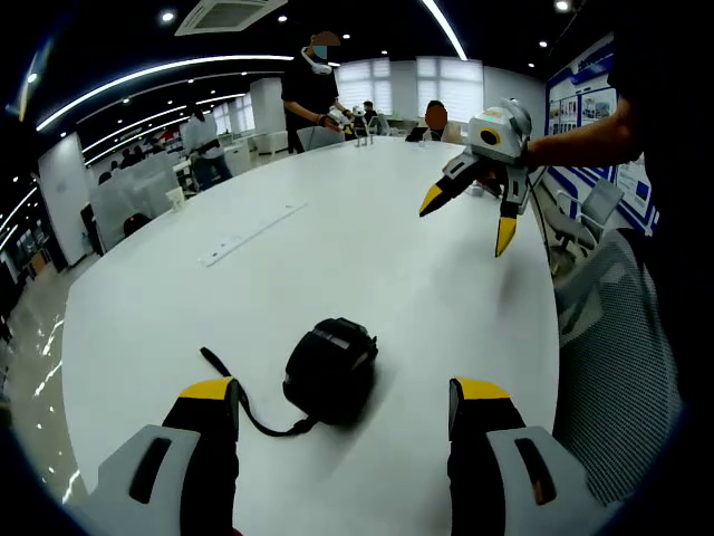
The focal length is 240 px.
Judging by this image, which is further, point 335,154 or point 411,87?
point 411,87

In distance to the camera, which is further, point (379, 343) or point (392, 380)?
point (379, 343)

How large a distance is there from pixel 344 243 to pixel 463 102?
5.767m

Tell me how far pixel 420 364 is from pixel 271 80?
6.835 meters

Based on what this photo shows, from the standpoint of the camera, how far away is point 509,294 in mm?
304

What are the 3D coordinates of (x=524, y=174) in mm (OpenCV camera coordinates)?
(224, -124, 225)

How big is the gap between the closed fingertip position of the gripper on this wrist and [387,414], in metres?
0.122

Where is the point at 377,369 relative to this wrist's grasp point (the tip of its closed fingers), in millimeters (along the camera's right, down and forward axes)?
(25, 48, 124)

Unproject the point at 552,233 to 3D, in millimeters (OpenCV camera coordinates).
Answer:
(2108, -390, 1777)

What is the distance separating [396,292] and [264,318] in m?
0.187

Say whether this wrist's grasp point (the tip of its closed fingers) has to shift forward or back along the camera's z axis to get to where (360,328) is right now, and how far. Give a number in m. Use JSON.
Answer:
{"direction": "forward", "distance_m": 0.079}

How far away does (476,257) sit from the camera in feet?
1.254

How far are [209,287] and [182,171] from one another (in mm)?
3262

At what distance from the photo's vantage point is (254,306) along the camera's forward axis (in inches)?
12.66

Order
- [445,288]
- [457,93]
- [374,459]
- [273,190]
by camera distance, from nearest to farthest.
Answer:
1. [374,459]
2. [445,288]
3. [273,190]
4. [457,93]

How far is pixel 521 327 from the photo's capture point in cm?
25.4

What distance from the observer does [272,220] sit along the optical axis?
543 mm

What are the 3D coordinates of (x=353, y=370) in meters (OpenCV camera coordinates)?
(0.001, 0.073, 0.162)

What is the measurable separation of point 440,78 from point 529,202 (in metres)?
5.517

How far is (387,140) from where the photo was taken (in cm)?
160.2

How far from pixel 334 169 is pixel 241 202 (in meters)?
0.406

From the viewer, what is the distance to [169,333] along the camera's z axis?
0.278 metres

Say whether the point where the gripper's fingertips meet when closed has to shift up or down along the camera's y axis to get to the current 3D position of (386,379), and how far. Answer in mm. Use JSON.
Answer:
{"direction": "down", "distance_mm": 56}

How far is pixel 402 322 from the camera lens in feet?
0.943

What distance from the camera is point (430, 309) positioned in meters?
0.299

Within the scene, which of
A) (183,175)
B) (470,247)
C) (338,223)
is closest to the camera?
(470,247)

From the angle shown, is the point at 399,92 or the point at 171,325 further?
the point at 399,92
